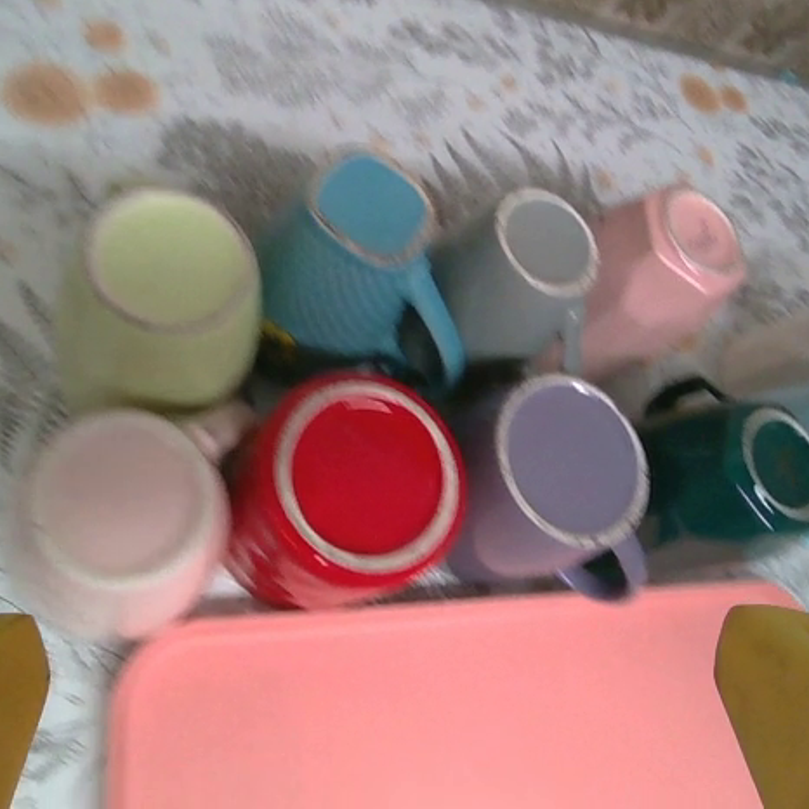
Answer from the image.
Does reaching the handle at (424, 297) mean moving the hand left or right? Right
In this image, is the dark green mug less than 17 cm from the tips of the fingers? No
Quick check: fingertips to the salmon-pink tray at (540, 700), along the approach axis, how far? 15.9 cm
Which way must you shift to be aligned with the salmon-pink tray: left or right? Right
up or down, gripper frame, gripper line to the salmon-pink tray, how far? Down: 20.4 cm
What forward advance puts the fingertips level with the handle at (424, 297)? 20.4 cm
